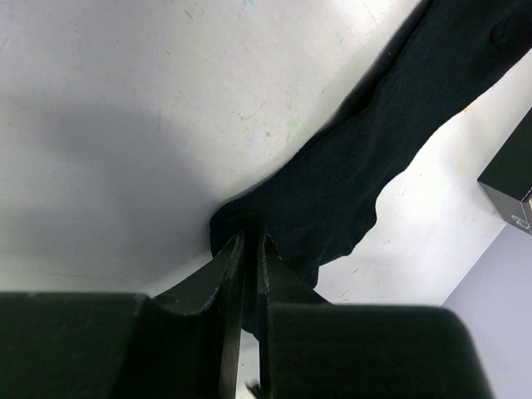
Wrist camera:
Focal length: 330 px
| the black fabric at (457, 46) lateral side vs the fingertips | Right |
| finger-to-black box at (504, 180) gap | 12.3 inches |
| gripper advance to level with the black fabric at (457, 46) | 3.7 inches |
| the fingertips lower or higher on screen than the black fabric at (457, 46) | Lower |
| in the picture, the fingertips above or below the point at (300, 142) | Below |
